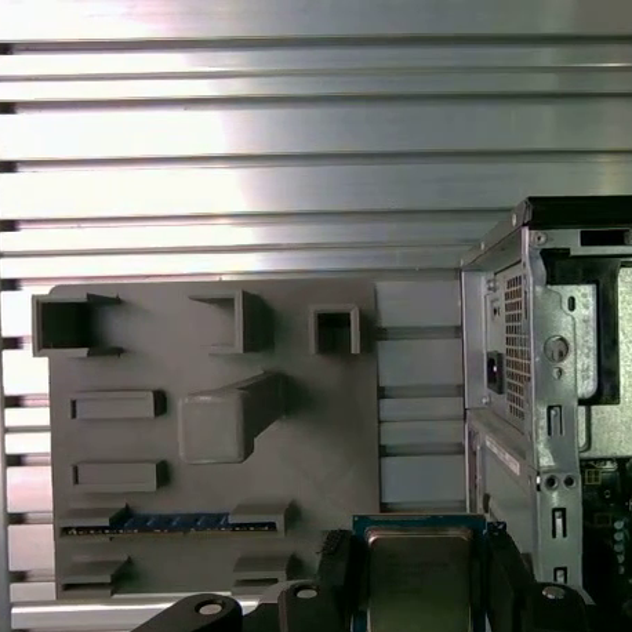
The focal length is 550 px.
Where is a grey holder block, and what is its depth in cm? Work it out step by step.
Location: (224, 421)
Opposite edges: (231, 385), (231, 462)
Apparent span = 462 − 385 = 77 px
Actual span ≈ 3.2 cm
Distance = focal length × actual span ÷ apparent span = 550 × 3.2 ÷ 77 = 22.9 cm
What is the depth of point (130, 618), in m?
0.37
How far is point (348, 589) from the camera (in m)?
0.13
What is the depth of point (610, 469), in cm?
35.7
